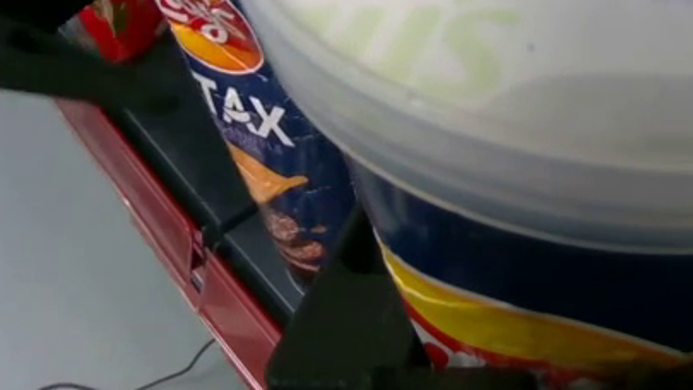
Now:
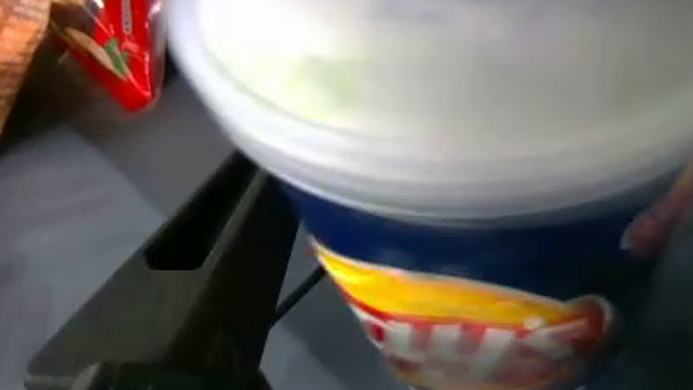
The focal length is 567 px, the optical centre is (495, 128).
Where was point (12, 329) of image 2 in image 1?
hidden
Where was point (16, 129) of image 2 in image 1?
out of view
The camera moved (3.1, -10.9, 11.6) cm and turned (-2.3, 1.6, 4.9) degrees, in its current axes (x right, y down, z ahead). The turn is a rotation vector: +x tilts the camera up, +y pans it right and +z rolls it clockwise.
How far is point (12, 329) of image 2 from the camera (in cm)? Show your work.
In image 1: hidden, so can't triangulate
Depth ≈ 24.6 cm
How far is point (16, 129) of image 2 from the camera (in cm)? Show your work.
In image 1: out of view, so can't triangulate
Depth ≈ 31.7 cm
